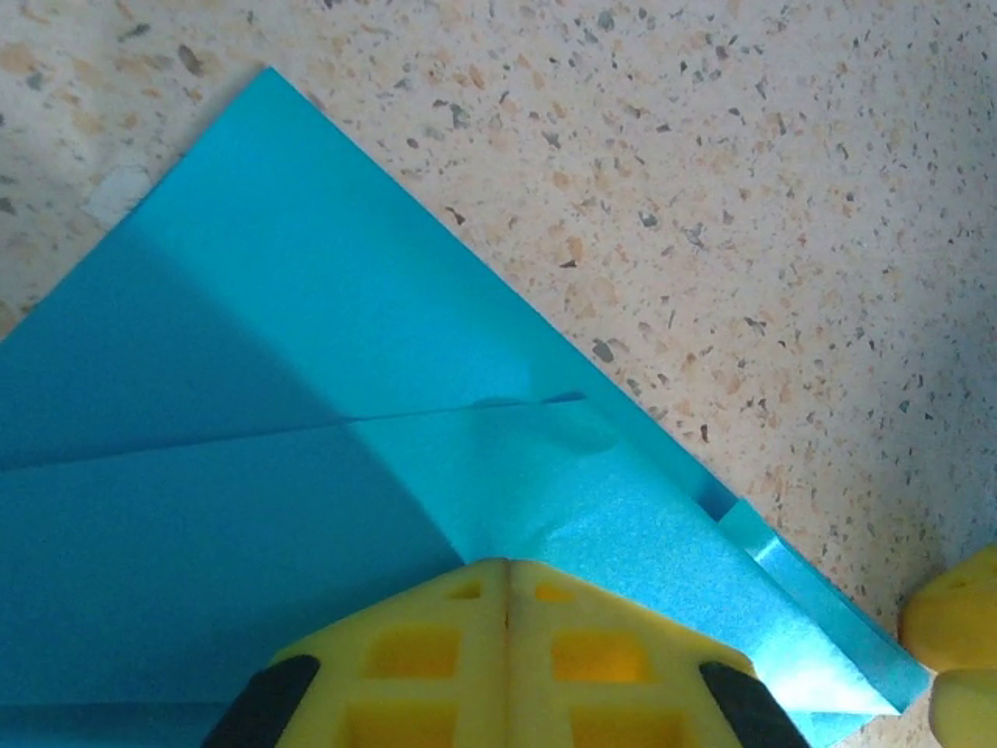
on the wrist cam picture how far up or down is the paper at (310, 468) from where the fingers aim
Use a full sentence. Seen from the wrist camera, the paper at (310, 468) sits off the gripper axis vertically, at 2.6 cm up.
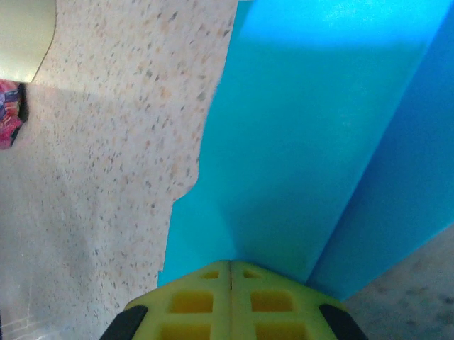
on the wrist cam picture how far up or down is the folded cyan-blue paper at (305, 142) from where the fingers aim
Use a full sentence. Seen from the wrist camera, the folded cyan-blue paper at (305, 142) sits off the gripper axis vertically, at 4.9 cm up.
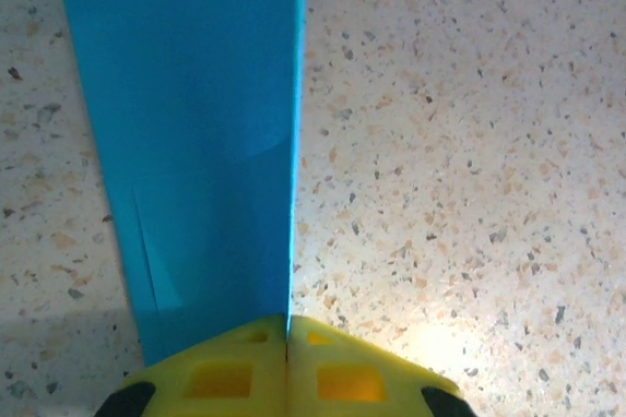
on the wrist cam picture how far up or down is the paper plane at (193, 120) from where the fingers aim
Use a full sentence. Seen from the wrist camera, the paper plane at (193, 120) sits off the gripper axis vertically, at 3.9 cm up.
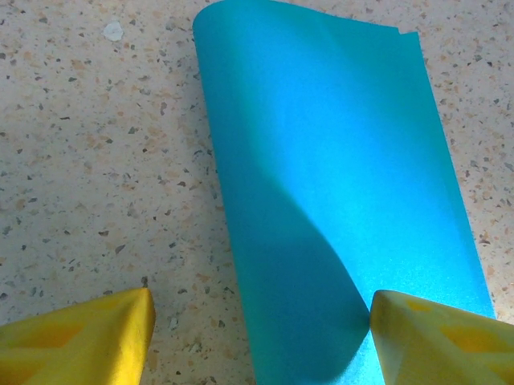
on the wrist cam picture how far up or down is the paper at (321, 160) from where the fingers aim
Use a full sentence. Seen from the wrist camera, the paper sits off the gripper axis vertically, at 3.6 cm up.
